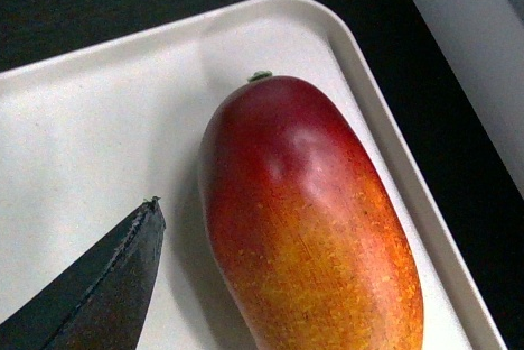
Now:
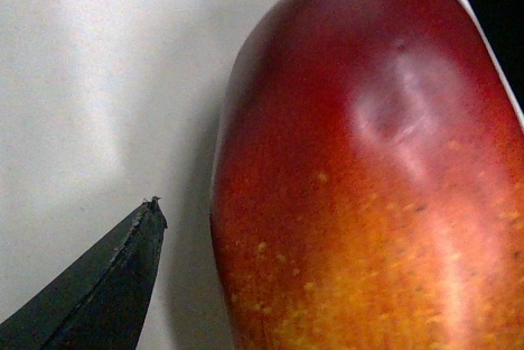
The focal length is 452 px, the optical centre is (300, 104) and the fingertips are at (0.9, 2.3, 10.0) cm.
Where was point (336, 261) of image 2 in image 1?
[278, 244]
